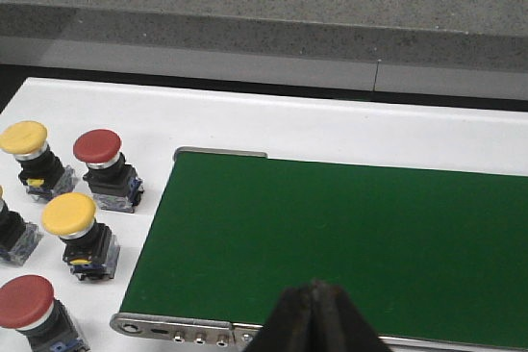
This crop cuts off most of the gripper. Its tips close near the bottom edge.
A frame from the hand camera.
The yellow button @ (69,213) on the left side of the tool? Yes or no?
yes
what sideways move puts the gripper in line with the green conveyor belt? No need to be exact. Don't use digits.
one hundred twenty-four millimetres right
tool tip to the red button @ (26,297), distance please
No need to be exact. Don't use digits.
two hundred sixty-seven millimetres
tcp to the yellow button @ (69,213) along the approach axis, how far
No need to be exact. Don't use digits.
two hundred thirty-two millimetres
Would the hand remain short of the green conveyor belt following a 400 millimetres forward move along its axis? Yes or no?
no
